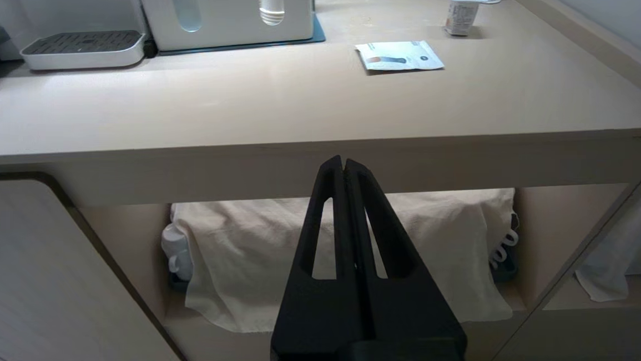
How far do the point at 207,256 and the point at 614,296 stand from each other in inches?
35.98

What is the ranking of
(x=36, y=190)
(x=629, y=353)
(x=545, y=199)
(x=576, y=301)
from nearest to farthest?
1. (x=36, y=190)
2. (x=545, y=199)
3. (x=576, y=301)
4. (x=629, y=353)

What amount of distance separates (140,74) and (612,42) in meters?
0.75

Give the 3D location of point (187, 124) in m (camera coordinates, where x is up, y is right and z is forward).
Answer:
(0.074, -0.176, 0.470)

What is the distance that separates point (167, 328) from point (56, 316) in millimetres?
215

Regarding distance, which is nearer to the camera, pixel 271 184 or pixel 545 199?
pixel 271 184

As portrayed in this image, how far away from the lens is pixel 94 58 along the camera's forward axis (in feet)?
1.90

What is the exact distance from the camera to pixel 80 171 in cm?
45.5

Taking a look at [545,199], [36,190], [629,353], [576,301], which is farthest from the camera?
[629,353]

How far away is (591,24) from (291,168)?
585mm

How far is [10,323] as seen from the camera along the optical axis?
2.341 ft

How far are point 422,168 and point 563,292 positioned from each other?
0.62 m

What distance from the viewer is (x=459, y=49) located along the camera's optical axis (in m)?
0.62

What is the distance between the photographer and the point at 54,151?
0.43 m

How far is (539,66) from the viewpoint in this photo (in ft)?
1.86

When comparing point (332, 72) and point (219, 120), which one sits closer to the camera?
point (219, 120)

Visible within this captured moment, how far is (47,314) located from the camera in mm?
688

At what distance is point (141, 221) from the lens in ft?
2.27

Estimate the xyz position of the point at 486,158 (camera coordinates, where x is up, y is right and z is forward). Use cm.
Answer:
(2.8, 21.5, 46.9)

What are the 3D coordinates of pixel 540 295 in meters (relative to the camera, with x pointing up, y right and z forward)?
(-0.242, 0.463, 0.758)

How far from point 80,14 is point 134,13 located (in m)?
0.10

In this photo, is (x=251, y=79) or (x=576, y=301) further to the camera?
(x=576, y=301)

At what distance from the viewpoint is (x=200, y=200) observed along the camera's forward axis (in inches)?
19.73
